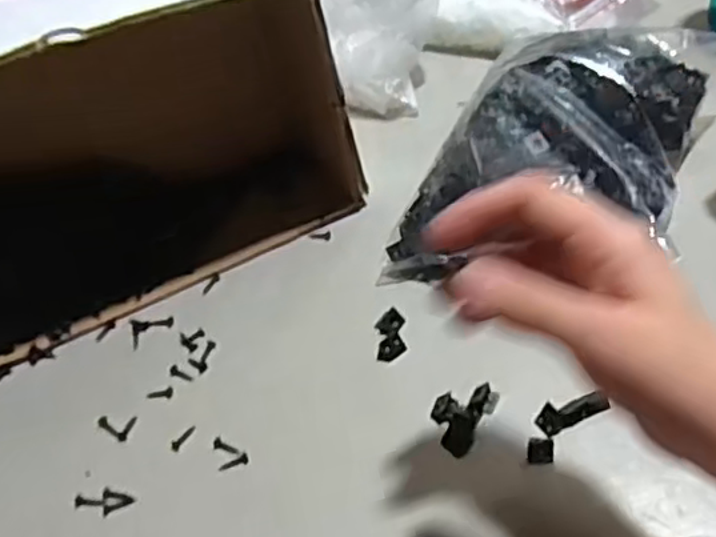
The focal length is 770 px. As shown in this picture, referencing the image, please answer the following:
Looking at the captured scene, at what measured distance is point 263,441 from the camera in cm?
43.4

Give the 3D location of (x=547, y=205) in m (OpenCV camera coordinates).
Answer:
(0.075, -0.024, 0.294)

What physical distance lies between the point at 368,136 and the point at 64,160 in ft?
0.681

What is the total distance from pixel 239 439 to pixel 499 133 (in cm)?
23.3

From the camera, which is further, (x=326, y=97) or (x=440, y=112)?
(x=440, y=112)

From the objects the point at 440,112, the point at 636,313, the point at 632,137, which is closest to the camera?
the point at 636,313

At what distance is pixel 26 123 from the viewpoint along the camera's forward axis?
467 mm

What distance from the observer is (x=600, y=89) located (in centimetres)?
49.9

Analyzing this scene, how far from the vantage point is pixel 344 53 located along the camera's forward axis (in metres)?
0.617

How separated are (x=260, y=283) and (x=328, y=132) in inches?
4.13

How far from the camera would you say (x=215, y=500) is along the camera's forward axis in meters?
0.416

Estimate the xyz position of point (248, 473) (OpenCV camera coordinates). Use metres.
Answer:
(-0.053, 0.107, 0.424)

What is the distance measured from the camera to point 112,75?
0.476m

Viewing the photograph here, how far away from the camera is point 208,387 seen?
18.38 inches

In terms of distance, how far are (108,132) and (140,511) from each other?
0.214m

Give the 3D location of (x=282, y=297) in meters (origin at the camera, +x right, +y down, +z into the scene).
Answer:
(-0.043, 0.019, 0.505)

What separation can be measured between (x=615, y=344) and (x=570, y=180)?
19.5 cm

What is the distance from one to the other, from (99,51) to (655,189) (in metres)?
0.332

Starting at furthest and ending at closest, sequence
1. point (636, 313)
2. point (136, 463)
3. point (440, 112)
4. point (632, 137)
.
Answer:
point (440, 112), point (632, 137), point (136, 463), point (636, 313)

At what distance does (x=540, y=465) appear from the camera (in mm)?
393

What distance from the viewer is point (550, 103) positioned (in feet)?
1.581

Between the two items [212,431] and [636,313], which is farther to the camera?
[212,431]

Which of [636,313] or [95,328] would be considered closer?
[636,313]
